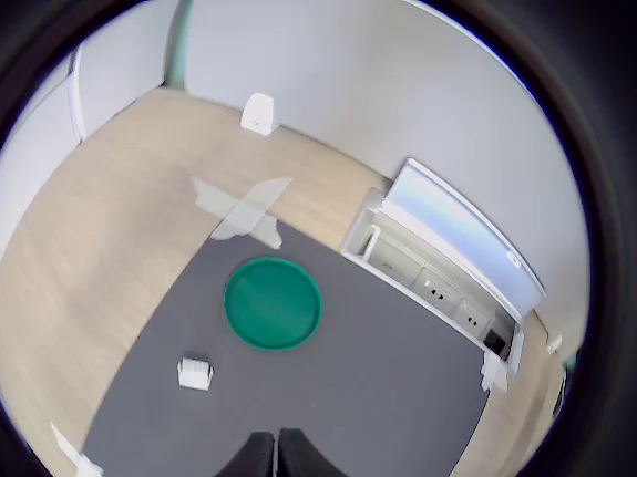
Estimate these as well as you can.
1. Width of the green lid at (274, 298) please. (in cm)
Maybe 8.5 centimetres.
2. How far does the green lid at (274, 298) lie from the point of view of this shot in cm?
Looks like 28.3 centimetres.
